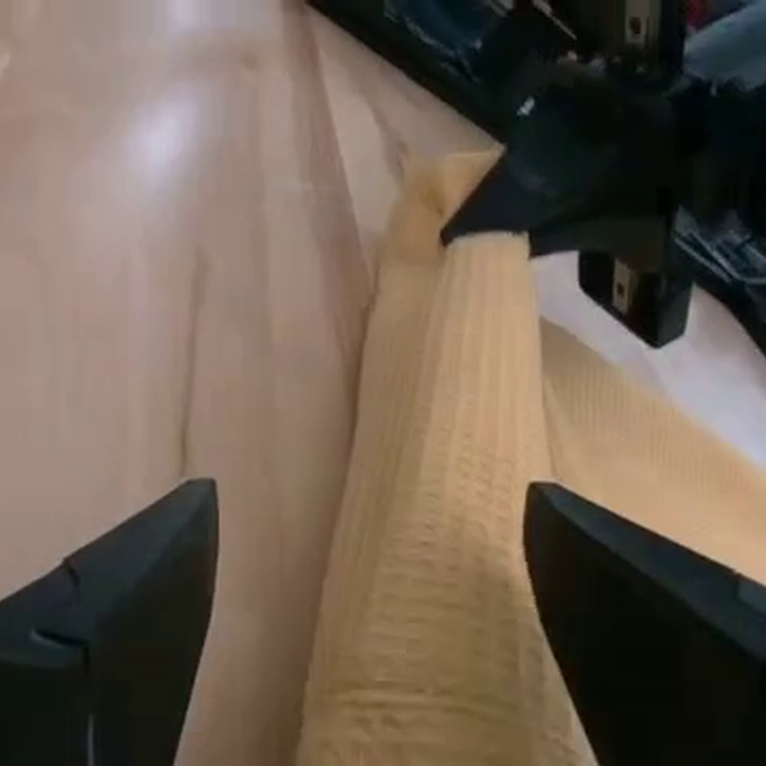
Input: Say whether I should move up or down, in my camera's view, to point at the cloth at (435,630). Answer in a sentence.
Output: To be aimed dead at the cloth at (435,630), I should move in my camera view down.
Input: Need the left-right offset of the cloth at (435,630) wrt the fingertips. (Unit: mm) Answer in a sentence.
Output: The off-center distance of the cloth at (435,630) from the gripper centerline is 10 millimetres to the right.
